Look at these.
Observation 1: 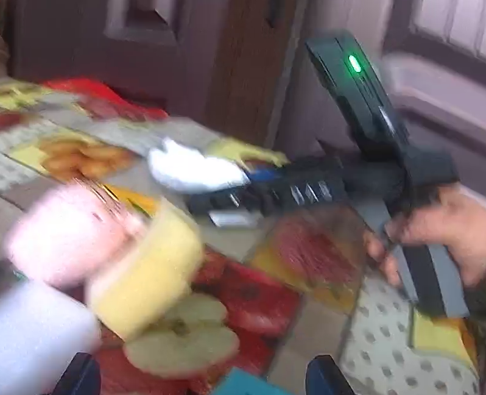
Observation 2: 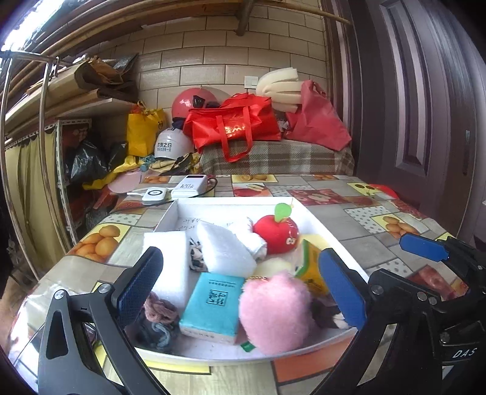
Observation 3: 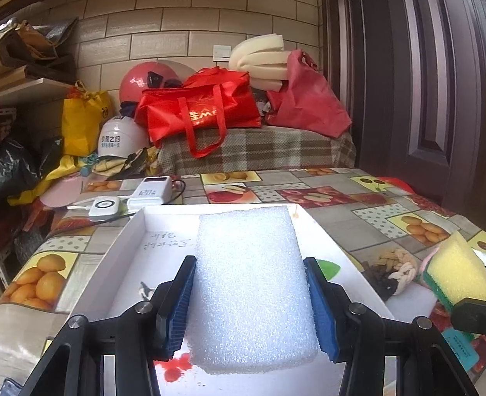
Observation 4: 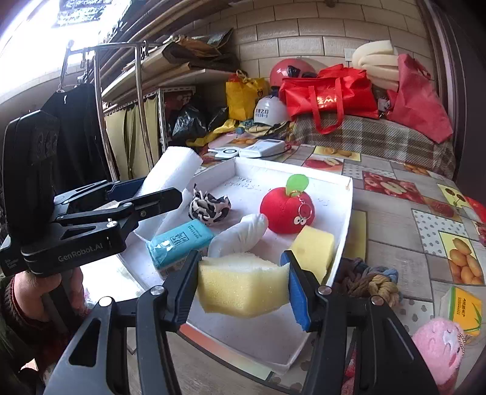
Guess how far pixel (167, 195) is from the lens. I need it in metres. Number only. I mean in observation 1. 0.327
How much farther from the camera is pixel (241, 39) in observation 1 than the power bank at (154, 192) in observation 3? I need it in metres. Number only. 0.150
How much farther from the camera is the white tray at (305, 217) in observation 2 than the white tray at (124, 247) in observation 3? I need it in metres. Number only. 0.069
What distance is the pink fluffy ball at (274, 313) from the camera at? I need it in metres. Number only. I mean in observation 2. 0.118
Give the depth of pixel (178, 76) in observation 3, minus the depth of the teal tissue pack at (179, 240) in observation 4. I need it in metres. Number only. 0.652
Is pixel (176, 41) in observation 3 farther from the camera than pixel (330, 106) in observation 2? yes
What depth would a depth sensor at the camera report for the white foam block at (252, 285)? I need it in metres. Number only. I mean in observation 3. 0.099
